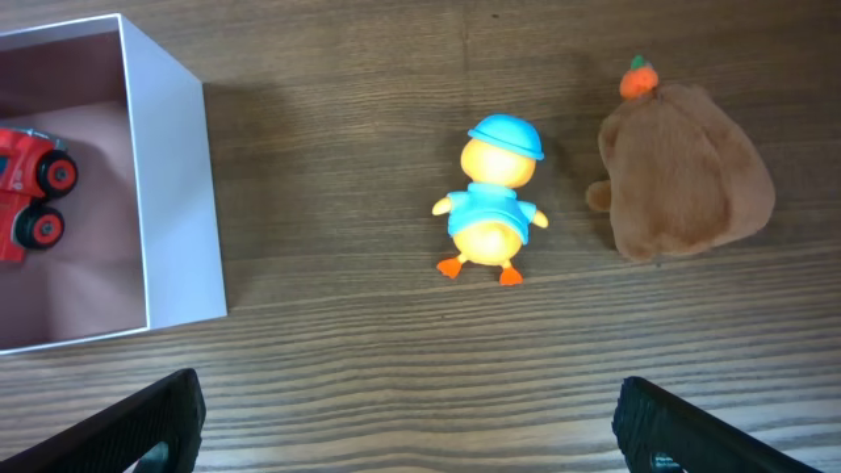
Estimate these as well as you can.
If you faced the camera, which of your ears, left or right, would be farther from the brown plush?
right

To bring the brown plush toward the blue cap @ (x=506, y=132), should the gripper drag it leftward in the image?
yes

